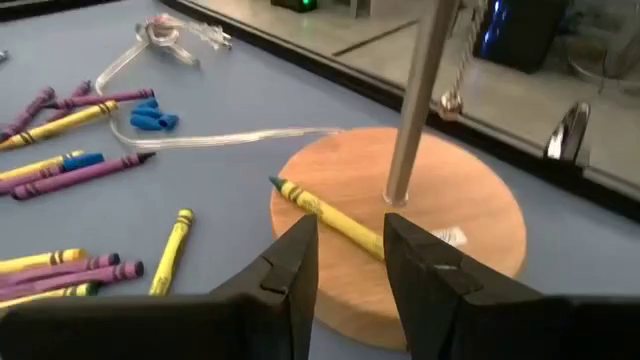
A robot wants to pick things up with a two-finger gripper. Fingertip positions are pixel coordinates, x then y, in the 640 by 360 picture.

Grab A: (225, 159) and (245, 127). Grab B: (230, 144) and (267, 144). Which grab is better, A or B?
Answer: A

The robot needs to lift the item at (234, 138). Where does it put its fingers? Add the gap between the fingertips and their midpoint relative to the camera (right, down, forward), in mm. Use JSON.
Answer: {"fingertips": [[240, 167], [253, 125]], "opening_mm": 56, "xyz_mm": [-55, -28, 261]}

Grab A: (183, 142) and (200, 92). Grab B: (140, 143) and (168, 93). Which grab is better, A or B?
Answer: B

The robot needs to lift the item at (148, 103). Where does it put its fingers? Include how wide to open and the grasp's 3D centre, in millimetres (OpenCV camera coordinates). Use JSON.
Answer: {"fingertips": [[138, 134], [165, 100]], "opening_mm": 58, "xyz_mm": [-149, -57, 295]}

